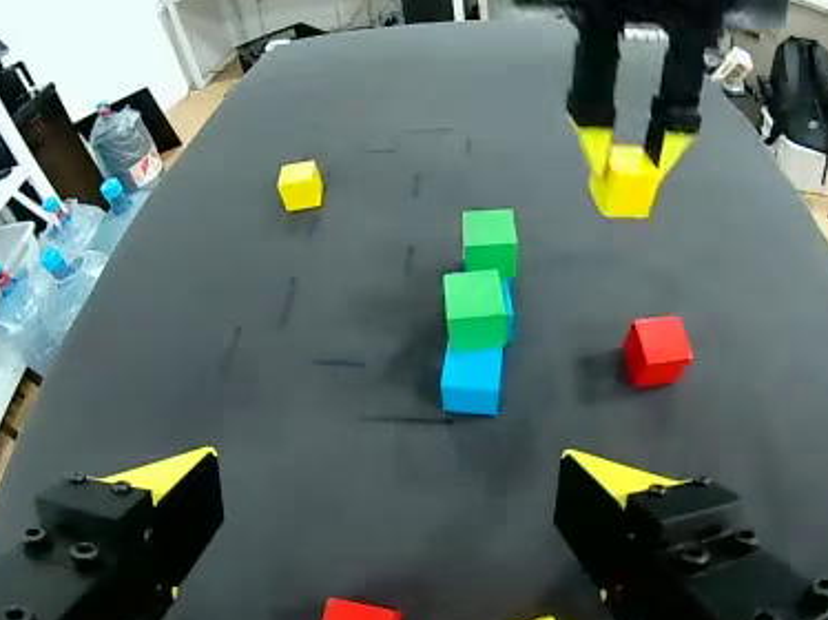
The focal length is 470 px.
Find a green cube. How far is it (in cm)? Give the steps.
Position in the image: (477, 311)
Edge pixels: (472, 273), (478, 348)
Apparent span = sqrt((478 - 472)**2 + (348 - 273)**2) = 75 px
Real span ~ 3.9 cm
Distance = focal length * real span / apparent span = 470 * 3.9 / 75 = 24.4 cm
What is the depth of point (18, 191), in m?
1.316
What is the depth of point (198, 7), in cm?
262.5
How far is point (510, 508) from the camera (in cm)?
21.2
